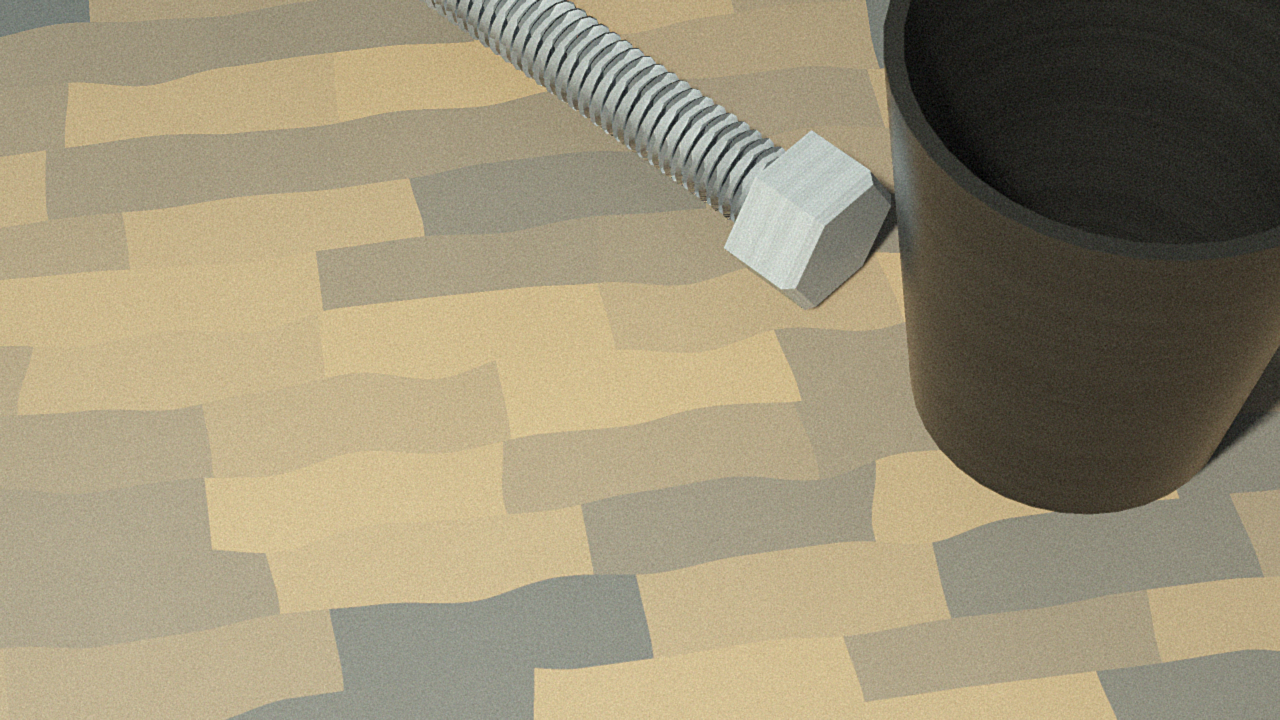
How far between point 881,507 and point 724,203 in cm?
6.1

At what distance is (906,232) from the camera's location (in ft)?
1.400

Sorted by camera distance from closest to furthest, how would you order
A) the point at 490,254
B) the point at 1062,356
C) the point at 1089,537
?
1. the point at 1062,356
2. the point at 1089,537
3. the point at 490,254

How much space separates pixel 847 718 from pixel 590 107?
0.123 metres

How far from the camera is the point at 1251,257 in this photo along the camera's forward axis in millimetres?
388

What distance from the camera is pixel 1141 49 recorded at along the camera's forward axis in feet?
1.481

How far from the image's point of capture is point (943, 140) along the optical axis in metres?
0.449

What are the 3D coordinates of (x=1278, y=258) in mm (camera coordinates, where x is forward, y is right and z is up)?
(391, 90, 14)

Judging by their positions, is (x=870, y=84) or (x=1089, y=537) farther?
(x=870, y=84)

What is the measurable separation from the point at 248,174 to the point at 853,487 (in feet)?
0.409

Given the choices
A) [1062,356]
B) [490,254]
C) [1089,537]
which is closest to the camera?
[1062,356]

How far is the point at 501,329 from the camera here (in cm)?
47.8

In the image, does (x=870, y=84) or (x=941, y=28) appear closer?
(x=941, y=28)

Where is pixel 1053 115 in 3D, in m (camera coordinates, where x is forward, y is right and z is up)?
(0.462, 0.069, 0.041)

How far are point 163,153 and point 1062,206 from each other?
0.526 feet

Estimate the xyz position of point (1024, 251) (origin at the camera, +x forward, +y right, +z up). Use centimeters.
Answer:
(39.4, 5.5, 1.5)

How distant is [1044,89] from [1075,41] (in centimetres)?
1.0

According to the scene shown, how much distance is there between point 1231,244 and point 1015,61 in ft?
0.243

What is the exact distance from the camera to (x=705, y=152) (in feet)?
1.571

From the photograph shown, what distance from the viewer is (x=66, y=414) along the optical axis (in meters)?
0.466

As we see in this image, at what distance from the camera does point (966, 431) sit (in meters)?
0.450

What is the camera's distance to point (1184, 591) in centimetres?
44.9

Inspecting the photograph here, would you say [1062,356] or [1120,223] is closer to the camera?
[1062,356]
